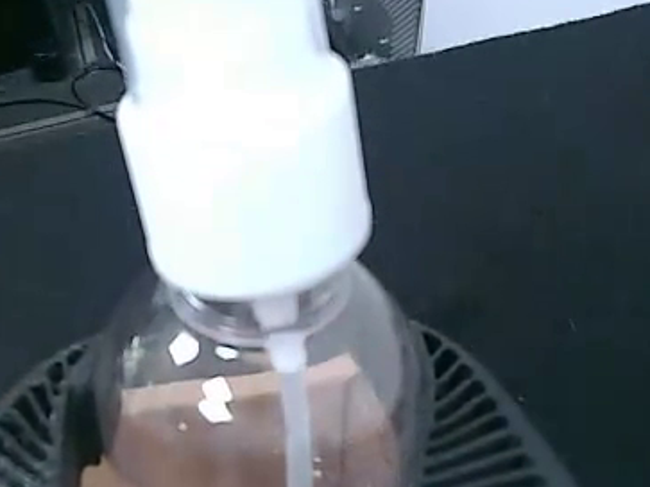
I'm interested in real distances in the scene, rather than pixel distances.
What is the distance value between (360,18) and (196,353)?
1090 millimetres

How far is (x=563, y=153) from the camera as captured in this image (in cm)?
25.6

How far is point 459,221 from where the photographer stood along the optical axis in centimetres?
23.8

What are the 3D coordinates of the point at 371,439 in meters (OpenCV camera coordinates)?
(0.006, 0.026, 0.110)

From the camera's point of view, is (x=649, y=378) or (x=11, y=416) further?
(x=649, y=378)

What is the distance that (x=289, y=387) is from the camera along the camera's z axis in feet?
0.34

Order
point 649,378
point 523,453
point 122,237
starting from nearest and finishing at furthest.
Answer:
point 523,453
point 649,378
point 122,237

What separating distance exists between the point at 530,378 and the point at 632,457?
0.03 m

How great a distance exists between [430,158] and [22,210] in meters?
0.13

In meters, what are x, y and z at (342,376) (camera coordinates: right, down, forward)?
(0.002, 0.017, 0.107)

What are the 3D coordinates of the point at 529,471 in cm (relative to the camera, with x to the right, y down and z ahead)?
(2.5, 2.8, 10.2)

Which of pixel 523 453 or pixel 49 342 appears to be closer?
pixel 523 453

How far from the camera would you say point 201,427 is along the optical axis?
0.10 m

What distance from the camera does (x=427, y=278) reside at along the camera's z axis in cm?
22.4

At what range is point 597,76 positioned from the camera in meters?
0.28

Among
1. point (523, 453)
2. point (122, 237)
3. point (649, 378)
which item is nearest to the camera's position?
point (523, 453)

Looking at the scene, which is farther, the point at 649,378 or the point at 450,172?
the point at 450,172

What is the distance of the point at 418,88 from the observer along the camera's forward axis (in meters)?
0.28

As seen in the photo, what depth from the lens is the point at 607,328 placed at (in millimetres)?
211

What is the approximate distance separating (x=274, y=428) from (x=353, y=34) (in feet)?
3.69

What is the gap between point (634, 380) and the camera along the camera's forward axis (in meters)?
0.20

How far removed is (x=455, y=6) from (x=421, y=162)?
674mm

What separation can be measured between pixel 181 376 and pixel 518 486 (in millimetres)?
44
